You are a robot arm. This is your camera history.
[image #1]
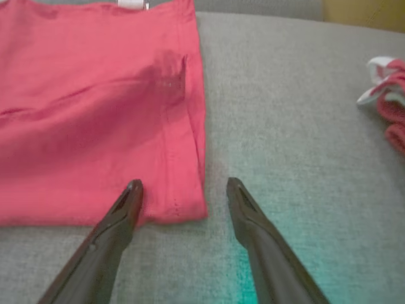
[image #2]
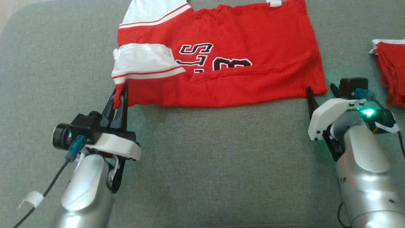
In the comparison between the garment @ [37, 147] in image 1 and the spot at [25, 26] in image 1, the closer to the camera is the garment @ [37, 147] in image 1.
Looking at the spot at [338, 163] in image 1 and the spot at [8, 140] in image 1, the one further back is the spot at [338, 163] in image 1.
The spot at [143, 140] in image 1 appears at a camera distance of 11 centimetres.
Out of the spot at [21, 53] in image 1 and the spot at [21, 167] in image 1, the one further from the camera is the spot at [21, 53] in image 1.
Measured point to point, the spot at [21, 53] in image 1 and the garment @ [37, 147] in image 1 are 11 centimetres apart.
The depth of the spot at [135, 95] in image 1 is 10 centimetres.
